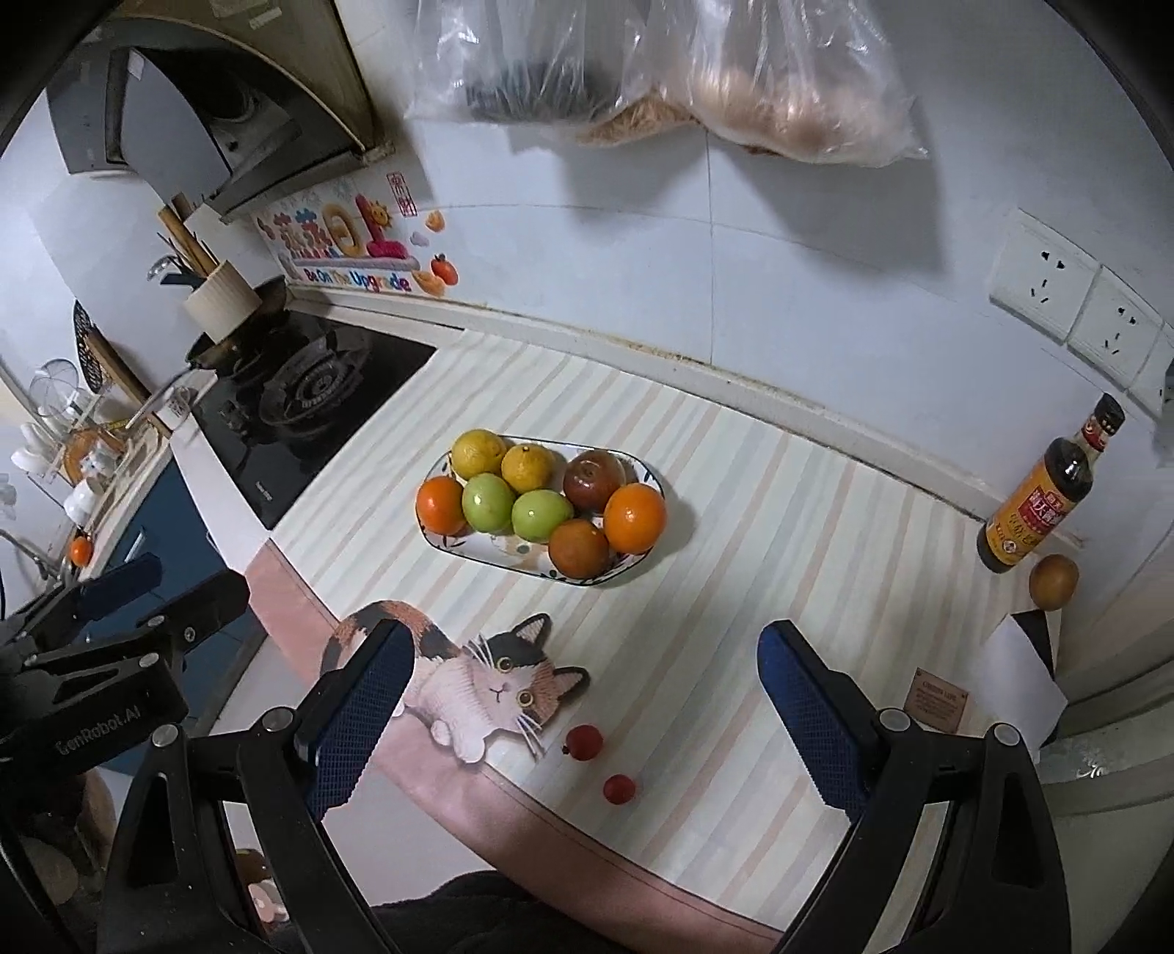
Input: Check whether the width of the brown fruit located at <580, 555> is under 7 centimeters.
Output: Yes.
Input: Distance, the oval floral plate located at <503, 551> to the brown fruit located at <580, 555>? Roughly is fine.
Output: Roughly 10 centimeters.
Input: Pick the nearer of the oval floral plate and the brown fruit located at <580, 555>.
Output: The brown fruit.
